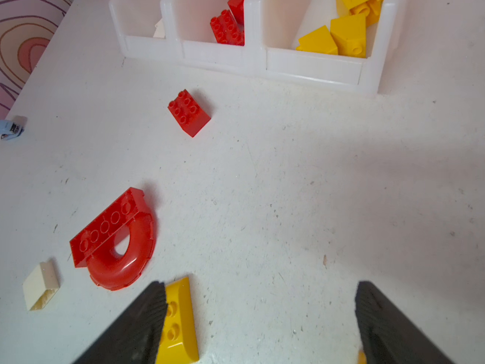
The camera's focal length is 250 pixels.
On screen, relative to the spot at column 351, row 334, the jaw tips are higher.
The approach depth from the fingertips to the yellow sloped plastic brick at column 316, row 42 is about 0.199 metres.
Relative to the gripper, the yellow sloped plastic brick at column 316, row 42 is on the right.
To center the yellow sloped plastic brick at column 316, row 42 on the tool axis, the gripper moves 0.054 metres to the right and 0.070 metres up.
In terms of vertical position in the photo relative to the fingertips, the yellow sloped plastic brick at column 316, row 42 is further up.
